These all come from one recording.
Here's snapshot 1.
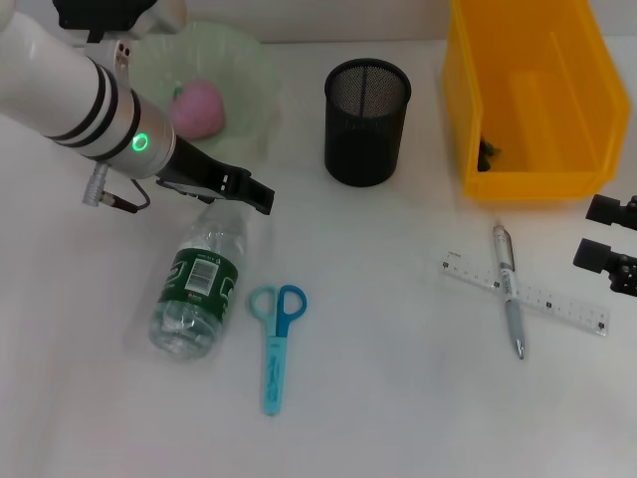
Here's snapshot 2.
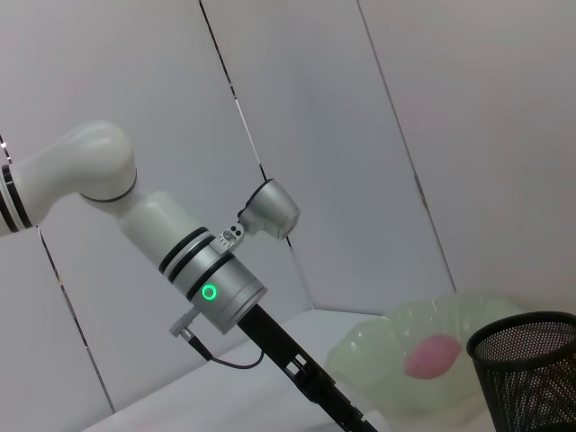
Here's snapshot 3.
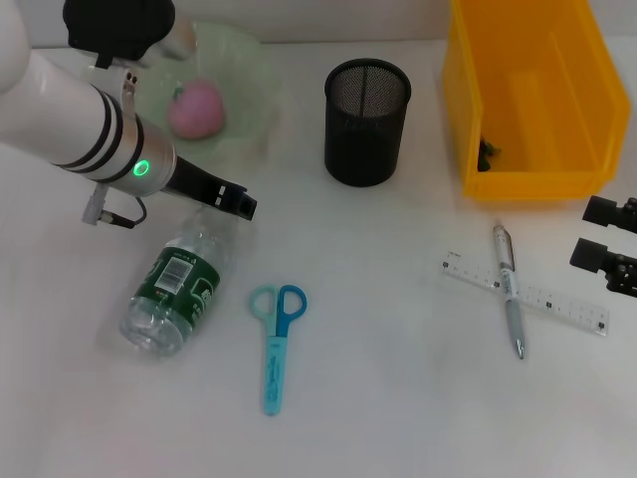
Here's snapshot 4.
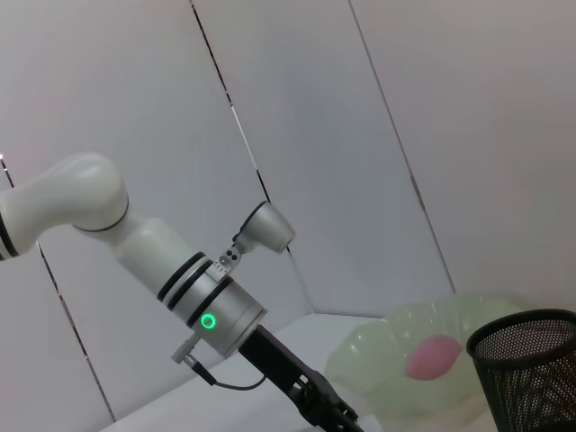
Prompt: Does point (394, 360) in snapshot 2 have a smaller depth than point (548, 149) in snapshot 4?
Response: no

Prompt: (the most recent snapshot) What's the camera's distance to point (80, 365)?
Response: ~901 mm

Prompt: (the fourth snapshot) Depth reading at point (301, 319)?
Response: ~1061 mm

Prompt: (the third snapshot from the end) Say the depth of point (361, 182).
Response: ~811 mm

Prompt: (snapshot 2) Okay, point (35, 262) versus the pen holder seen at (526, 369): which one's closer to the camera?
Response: the pen holder seen at (526, 369)

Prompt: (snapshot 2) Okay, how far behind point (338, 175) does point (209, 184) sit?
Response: ~149 mm

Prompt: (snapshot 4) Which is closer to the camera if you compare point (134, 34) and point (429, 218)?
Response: point (429, 218)

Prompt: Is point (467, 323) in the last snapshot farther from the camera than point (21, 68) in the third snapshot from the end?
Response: no

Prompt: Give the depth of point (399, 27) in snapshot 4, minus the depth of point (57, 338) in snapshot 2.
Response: -254 mm

